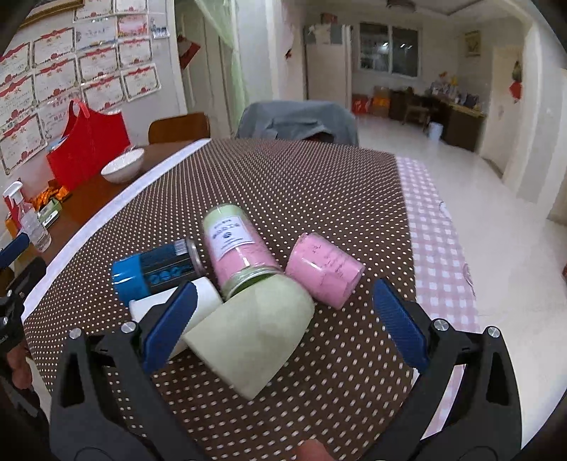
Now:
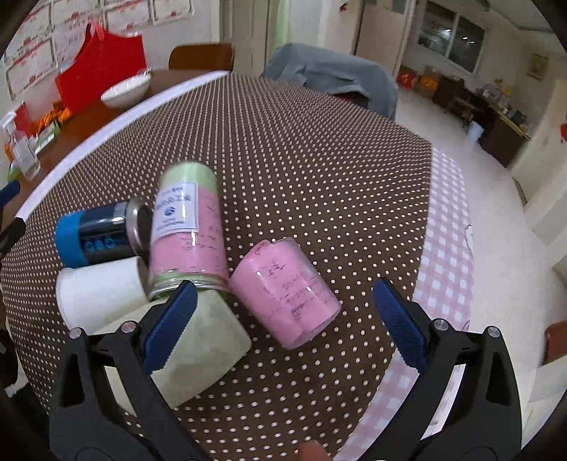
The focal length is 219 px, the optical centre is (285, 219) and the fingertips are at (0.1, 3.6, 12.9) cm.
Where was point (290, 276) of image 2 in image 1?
[326, 251]
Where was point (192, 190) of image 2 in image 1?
[238, 220]
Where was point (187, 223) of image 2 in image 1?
[244, 238]
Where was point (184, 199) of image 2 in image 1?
[235, 226]
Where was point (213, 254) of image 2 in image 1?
[268, 254]
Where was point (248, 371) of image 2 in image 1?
[318, 329]
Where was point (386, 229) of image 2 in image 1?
[377, 228]
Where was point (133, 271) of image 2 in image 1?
[205, 284]
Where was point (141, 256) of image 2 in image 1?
[206, 276]
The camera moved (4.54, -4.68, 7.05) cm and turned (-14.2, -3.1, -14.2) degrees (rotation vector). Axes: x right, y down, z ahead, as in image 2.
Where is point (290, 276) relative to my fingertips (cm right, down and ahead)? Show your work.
In image 1: (326, 251)
Lens distortion: small
With the camera's turn undone = (326, 251) rotated by (14.2, 3.1, 14.2) degrees = (335, 208)
Disparity in y = 208 − 276 = -68 px
Pixels from centre = 208 − 219 = -11 px
Depth = (focal length × move down − pixels from centre × move ahead) ÷ disparity = (219 × (-4.68) − (-11) × 7.05) ÷ (-68) = (-1024.92 − (-77.55)) ÷ (-68) = -947.37 ÷ (-68) = 13.9 cm
Right of the camera = (x − centre x) × depth ÷ focal length = (290 − 285) × 13.9 ÷ 219 = 0.3 cm
Down from the camera = (y − centre y) × depth ÷ focal length = (276 − 219) × 13.9 ÷ 219 = 3.6 cm
From the fingertips = (right, down, depth) − fingertips = (0.3, 3.6, 13.9) − (0.1, 3.6, 12.9) = (0.2, 0.0, 1.0) cm
Between the fingers? maybe
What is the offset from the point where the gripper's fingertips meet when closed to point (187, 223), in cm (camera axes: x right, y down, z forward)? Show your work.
In image 1: (244, 238)
Lens distortion: too large to triangulate
Estimated depth ≈ 15.1 cm
Right of the camera ≈ -7.3 cm
Down from the camera ≈ 0.3 cm
From the fingertips = (right, down, depth) − fingertips = (-7.3, 0.3, 15.1) − (0.1, 3.6, 12.9) = (-7.4, -3.3, 2.2) cm
Between the fingers? no
